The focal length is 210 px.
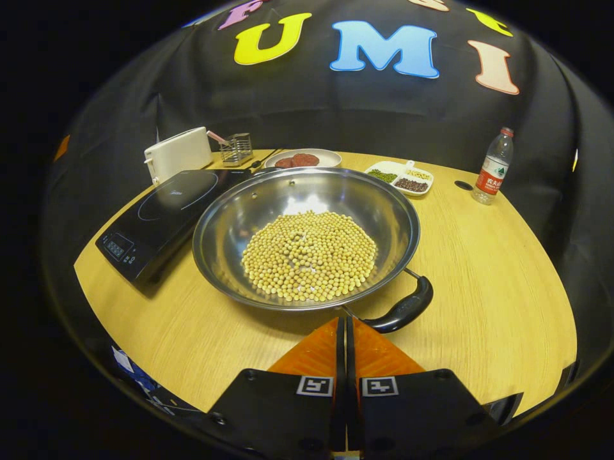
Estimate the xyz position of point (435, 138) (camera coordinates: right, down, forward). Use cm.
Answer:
(39.6, -34.5, 50.9)

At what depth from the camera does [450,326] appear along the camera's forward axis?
0.521 ft

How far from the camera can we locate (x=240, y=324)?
192mm

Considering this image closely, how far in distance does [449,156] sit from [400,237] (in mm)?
557

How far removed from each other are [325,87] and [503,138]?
555 mm

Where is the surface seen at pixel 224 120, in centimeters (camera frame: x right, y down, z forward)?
(-37.9, -52.1, 71.2)

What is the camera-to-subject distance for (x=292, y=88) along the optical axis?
557mm

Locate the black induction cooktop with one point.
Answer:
[159, 207]

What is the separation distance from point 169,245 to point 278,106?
649mm

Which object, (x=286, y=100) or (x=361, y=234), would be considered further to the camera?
(x=286, y=100)

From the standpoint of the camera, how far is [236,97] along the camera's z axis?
24.77 inches

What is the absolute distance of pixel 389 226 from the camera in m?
0.245

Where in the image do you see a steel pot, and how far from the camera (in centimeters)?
(391, 207), 24.8 centimeters

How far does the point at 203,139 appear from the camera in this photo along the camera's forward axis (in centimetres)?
56.0

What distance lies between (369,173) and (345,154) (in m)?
0.210

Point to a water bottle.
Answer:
[492, 167]

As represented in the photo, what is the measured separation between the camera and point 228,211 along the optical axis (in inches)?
10.99

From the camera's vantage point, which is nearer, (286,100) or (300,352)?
(300,352)

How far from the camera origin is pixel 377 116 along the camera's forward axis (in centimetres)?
54.1

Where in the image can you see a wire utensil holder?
[235,149]

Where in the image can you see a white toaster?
[177, 153]

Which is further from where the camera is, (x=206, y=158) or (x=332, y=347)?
(x=206, y=158)
